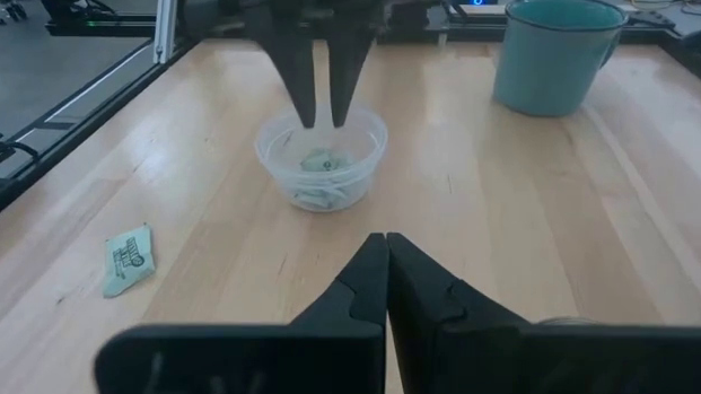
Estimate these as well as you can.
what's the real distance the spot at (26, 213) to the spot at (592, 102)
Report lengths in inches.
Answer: About 23.1 inches.
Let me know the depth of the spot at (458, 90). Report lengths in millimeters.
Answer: About 453 millimeters.
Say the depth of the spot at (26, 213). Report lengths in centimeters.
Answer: Somewhere near 31.8 centimeters.
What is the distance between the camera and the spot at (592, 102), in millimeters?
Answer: 421 millimeters from the camera.
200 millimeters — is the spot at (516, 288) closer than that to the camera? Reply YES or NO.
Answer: NO
